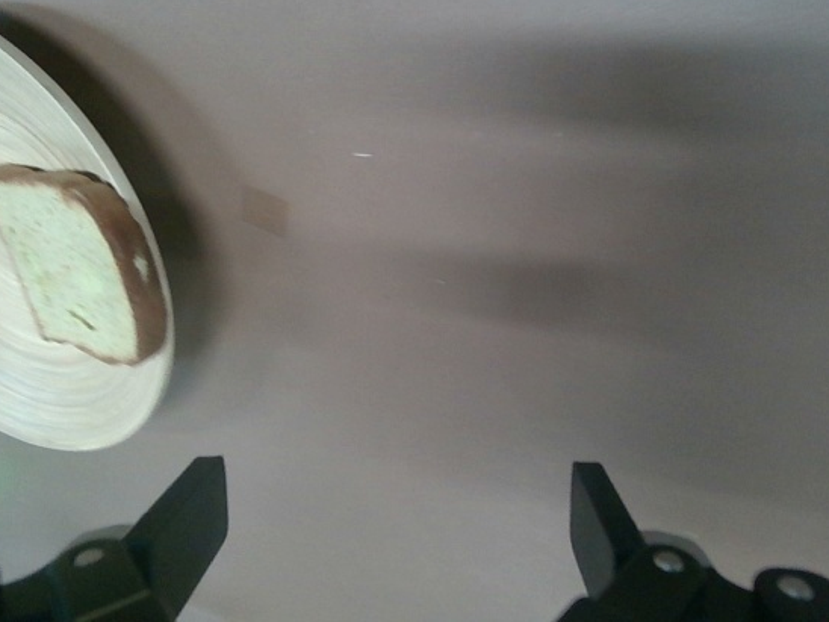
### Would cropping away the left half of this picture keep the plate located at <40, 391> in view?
no

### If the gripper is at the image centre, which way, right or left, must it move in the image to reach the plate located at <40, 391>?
left

